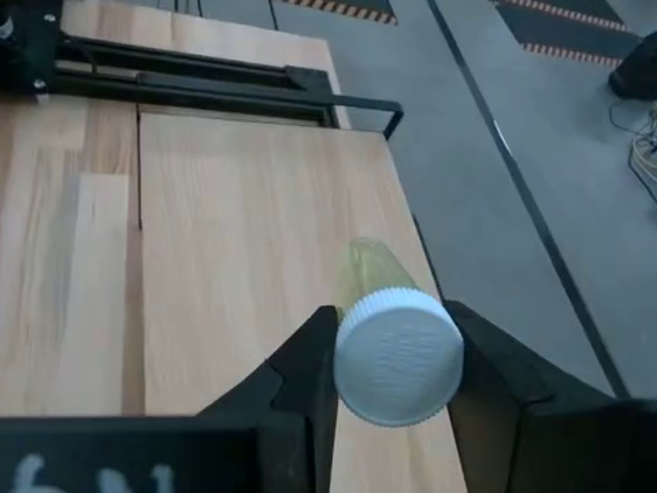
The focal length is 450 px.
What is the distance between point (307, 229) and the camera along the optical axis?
1.046ft

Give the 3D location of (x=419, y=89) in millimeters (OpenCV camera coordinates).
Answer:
(459, -789, 2235)

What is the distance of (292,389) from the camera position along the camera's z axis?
0.220 ft

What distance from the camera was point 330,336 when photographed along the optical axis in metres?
0.090

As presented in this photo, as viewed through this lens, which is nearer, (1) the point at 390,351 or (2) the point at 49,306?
(1) the point at 390,351

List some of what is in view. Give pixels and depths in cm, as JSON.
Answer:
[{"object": "shelf", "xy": [252, 247], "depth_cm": 29.7}]

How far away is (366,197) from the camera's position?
35.3cm

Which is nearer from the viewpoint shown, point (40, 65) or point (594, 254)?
point (40, 65)

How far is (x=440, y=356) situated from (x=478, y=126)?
2.340 metres

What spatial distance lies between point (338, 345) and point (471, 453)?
0.102 ft

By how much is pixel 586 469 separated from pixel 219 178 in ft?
0.978

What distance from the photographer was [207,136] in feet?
1.096

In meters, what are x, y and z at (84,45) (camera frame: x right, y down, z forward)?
(-0.279, -0.229, 0.510)

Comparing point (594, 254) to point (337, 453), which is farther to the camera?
point (594, 254)

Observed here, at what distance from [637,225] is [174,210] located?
2.522m

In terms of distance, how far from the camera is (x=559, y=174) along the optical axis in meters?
2.218

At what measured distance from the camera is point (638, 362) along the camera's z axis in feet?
5.598

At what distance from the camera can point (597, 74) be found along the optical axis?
2.980m
